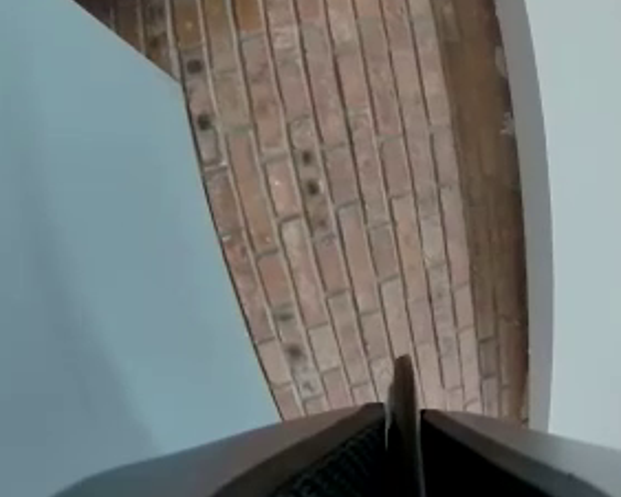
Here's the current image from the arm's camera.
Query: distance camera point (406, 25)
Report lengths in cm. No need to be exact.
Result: 61 cm.
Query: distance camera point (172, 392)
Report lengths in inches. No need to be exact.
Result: 14 in.
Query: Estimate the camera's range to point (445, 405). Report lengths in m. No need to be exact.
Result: 0.81 m.
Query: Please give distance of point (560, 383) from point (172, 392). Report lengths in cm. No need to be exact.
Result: 87 cm.
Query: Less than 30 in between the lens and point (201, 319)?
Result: Yes.
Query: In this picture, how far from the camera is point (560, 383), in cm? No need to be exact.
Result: 66 cm.
